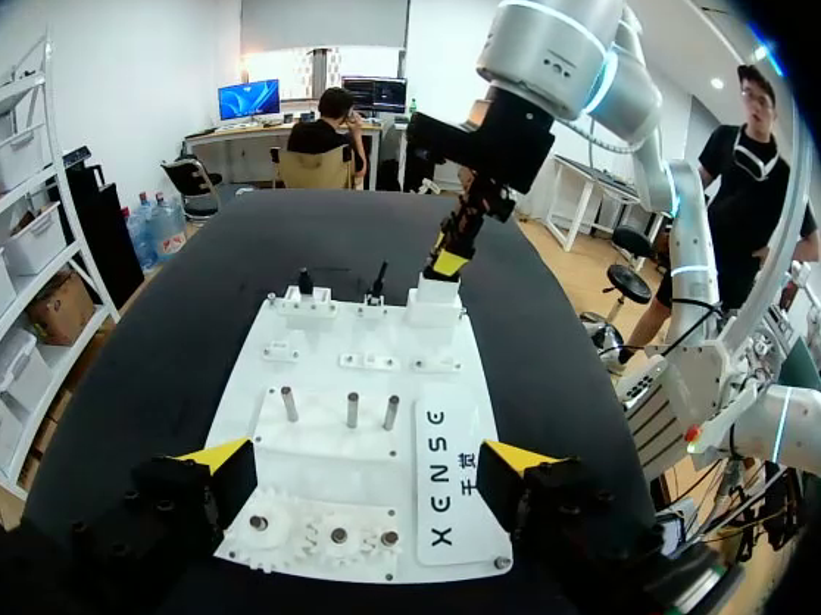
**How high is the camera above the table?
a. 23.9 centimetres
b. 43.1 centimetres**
a. 23.9 centimetres

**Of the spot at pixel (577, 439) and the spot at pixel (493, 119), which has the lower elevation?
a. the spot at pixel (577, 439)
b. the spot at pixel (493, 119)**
a. the spot at pixel (577, 439)

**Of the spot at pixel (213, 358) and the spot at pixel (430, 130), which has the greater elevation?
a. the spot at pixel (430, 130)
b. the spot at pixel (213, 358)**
a. the spot at pixel (430, 130)

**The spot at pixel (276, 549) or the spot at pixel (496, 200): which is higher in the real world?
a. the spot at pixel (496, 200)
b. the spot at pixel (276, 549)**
a. the spot at pixel (496, 200)

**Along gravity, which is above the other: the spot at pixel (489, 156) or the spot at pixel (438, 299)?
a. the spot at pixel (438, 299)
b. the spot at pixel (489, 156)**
b. the spot at pixel (489, 156)

